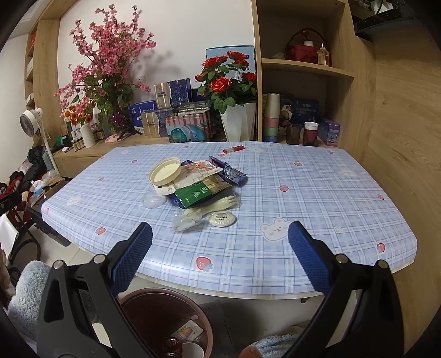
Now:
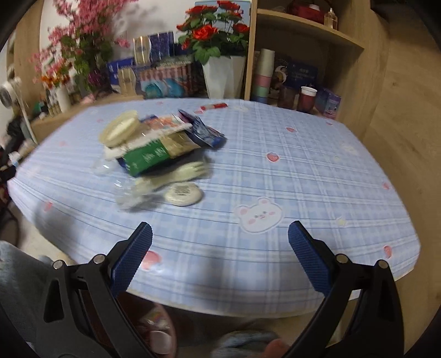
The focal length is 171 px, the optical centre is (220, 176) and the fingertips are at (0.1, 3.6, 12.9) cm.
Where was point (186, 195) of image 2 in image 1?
[224, 219]
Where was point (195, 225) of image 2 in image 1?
[233, 238]
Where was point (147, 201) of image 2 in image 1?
[195, 225]
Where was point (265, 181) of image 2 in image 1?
[279, 206]
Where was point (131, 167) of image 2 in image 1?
[184, 201]
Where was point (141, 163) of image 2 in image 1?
[191, 198]
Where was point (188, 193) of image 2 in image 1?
[226, 218]
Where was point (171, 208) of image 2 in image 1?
[215, 229]
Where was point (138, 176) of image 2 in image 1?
[188, 207]
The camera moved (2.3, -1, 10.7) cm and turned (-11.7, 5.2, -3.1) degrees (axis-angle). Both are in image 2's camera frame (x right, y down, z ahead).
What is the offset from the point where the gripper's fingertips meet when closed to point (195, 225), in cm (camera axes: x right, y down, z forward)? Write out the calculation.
Same point in image 1: (233, 238)
Lens distortion: too large to triangulate
Estimated depth ≈ 21.0 cm
Right of the camera ≈ -3.2 cm
Down from the camera ≈ 6.2 cm
Offset = (right, down, depth) - fingertips = (-3.2, 6.2, 21.0) - (0.1, 3.6, 12.9) = (-3.3, 2.6, 8.1) cm
Is that point where the fingertips would close? no
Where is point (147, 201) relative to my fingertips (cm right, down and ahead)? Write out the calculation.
Same point in image 1: (195, 225)
Lens distortion: too large to triangulate
Estimated depth ≈ 23.4 cm
Right of the camera ≈ -10.9 cm
Down from the camera ≈ 3.6 cm
Offset = (right, down, depth) - fingertips = (-10.9, 3.6, 23.4) - (0.1, 3.6, 12.9) = (-11.0, 0.0, 10.5) cm
Is that point where the fingertips would close? no
